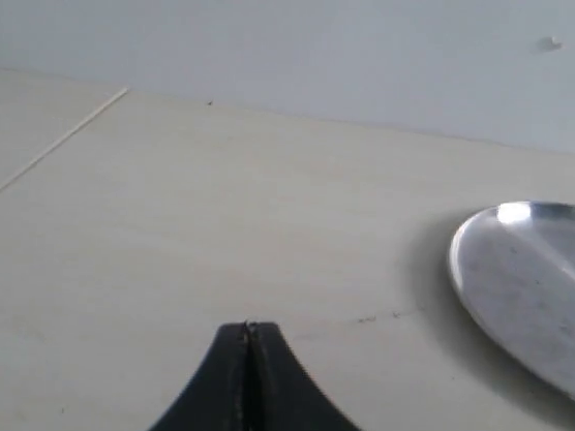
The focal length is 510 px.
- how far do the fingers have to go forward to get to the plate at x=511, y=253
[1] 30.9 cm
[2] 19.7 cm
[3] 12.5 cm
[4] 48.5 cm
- 1
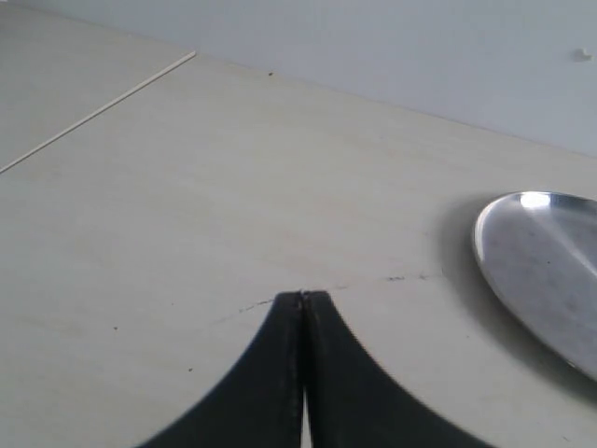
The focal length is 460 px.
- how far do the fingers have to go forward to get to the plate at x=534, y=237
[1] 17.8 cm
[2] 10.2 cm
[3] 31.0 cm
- 3
